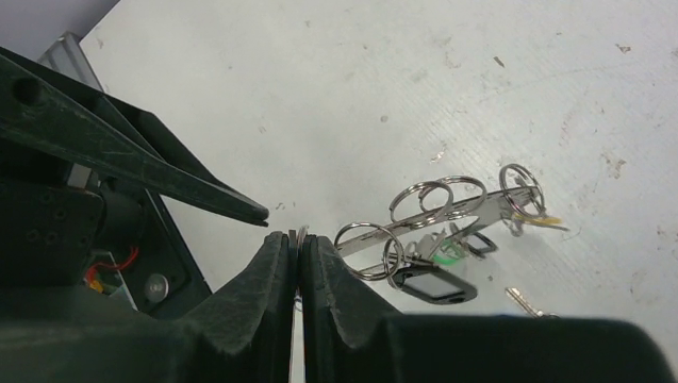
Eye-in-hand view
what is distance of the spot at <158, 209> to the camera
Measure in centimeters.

49.1 centimeters

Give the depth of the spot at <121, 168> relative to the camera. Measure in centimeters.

13.6 centimeters

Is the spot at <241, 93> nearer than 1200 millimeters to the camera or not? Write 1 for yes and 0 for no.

1

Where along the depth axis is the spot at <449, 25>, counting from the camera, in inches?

16.8 inches

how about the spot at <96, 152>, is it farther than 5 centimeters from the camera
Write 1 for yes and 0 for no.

1

